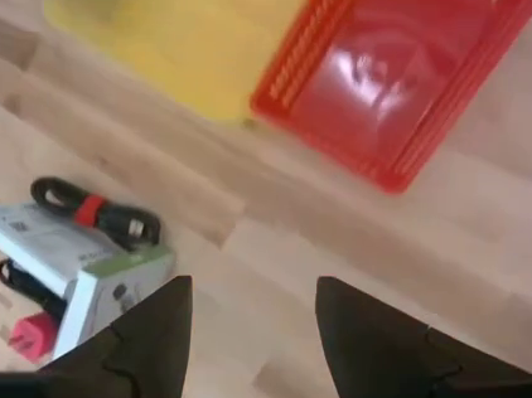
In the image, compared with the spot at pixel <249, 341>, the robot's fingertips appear higher.
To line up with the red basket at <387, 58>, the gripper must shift right.
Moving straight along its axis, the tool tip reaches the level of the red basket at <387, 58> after 0.218 metres.
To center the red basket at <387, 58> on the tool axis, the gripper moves 0.111 metres to the right and 0.062 metres up.
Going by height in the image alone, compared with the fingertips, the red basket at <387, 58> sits higher.
